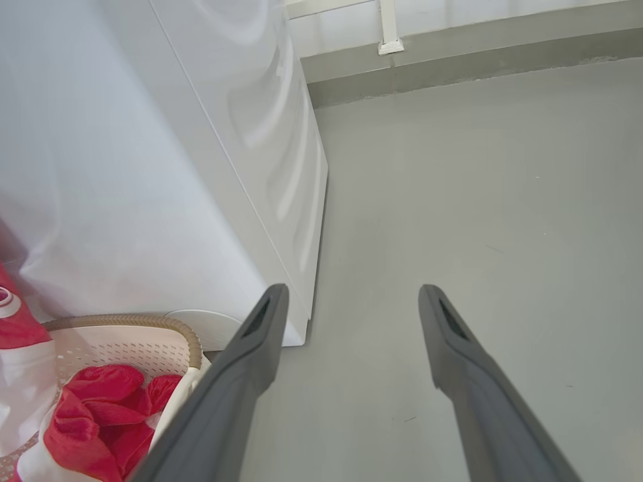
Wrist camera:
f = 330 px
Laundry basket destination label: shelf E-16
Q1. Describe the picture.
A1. A two-fingered gripper is over a grey floor beside a white appliance, with a basket of red and white cloth at the lower left.

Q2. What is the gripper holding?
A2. The gripper isn't holding anything.

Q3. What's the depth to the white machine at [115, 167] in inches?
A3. 9.6

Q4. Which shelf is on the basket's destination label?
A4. The label says shelf E-16.

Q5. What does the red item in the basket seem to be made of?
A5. Soft fabric

